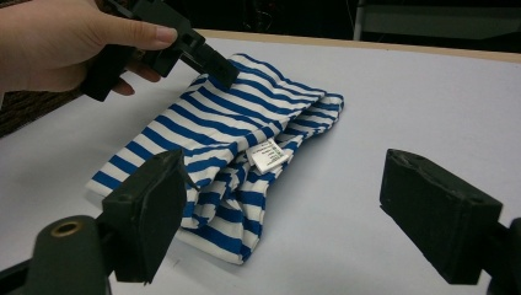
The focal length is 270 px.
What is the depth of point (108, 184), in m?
0.209
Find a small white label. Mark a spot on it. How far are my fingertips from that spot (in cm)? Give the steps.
Where the fingertips would meet: pixel (281, 162), depth ≈ 11.2 cm
Small white label: pixel (270, 154), depth ≈ 20.0 cm
Ahead = object depth - fingertip depth = 20.0 - 11.2 = 8.8 cm
Right of the fingertips ≈ -0.1 cm
Down from the fingertips ≈ -0.1 cm
Distance = sqrt(ahead^2 + right^2 + down^2) = sqrt(8.8^2 + (-0.1)^2 + (-0.1)^2) = 8.8 cm
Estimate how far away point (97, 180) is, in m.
0.214
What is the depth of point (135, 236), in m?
0.064
